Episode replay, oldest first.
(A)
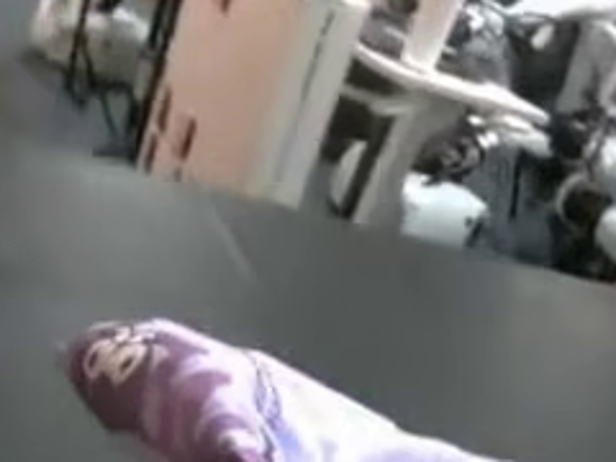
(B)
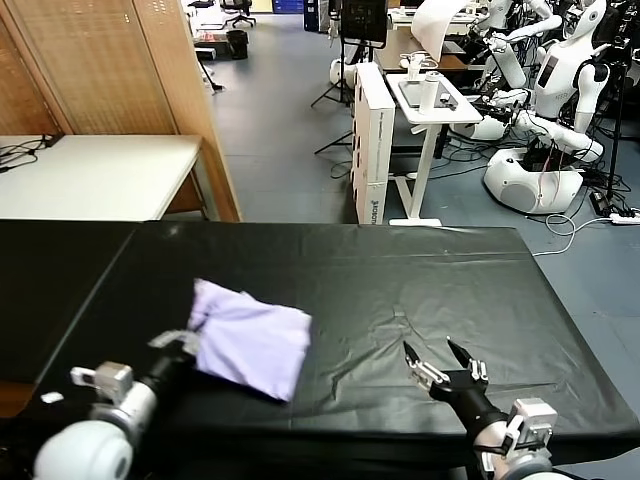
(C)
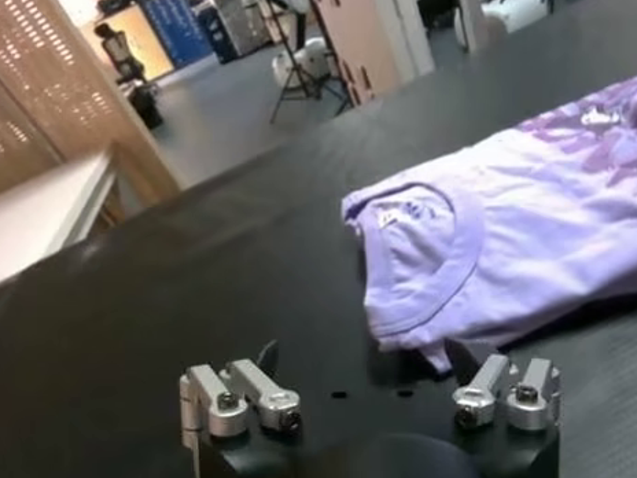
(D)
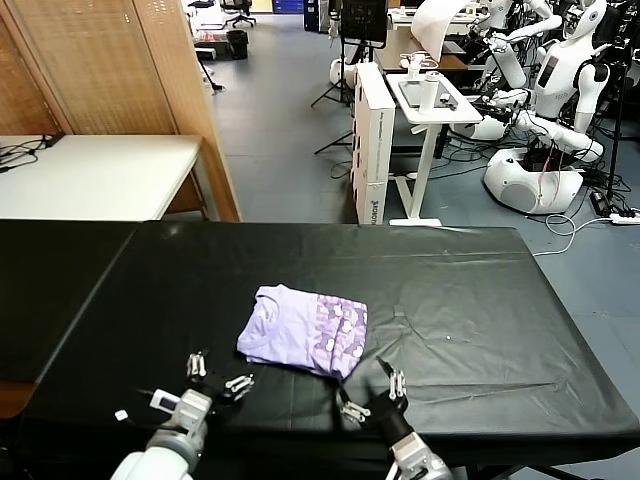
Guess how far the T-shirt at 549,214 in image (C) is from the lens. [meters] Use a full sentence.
Relative to the camera, the T-shirt at 549,214 in image (C) sits at a depth of 0.255 m.
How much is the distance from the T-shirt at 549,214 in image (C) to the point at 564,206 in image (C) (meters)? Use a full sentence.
The point at 564,206 in image (C) lies at a distance from the T-shirt at 549,214 in image (C) of about 0.011 m.
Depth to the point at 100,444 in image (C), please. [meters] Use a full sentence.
Measured from the camera, the point at 100,444 in image (C) is 0.306 m away.
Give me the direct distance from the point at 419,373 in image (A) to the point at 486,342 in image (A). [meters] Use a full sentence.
Measured in 3D, the distance from the point at 419,373 in image (A) to the point at 486,342 in image (A) is 0.080 m.
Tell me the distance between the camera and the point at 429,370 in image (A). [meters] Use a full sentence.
From the lens, the point at 429,370 in image (A) is about 0.600 m away.
